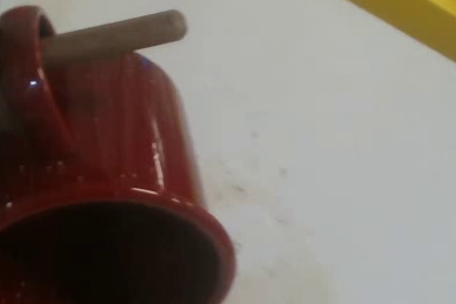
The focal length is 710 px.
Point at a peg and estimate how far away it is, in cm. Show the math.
Position in the image: (116, 34)
Opposite edges: (42, 54), (186, 23)
Size in the image = sqrt((186 - 42)**2 + (54 - 23)**2) = 147 px
True size ~ 4.6 cm
Depth = focal length * true size / size in the image = 710 * 4.6 / 147 = 22.2 cm
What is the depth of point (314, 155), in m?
0.464
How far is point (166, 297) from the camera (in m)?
0.291
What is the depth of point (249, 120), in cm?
46.4
